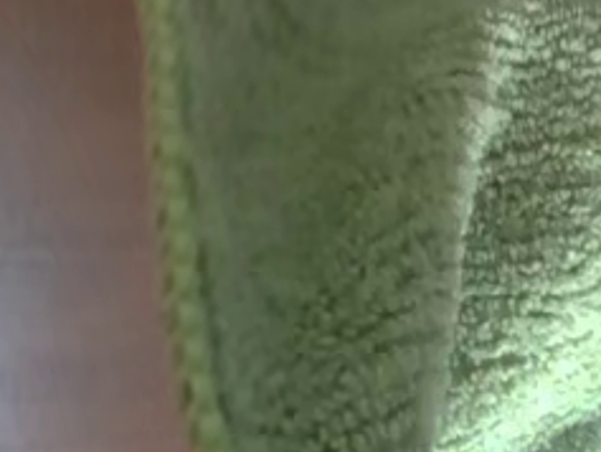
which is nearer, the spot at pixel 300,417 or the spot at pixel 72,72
spot at pixel 300,417
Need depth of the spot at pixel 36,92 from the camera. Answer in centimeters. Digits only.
19.0
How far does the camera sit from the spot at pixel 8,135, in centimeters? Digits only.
19.3
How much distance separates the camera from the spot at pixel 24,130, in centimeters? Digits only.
19.4
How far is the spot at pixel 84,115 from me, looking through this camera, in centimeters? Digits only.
19.9
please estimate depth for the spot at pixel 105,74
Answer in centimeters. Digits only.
19.6
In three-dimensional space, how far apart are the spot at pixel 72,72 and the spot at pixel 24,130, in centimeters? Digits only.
1.8
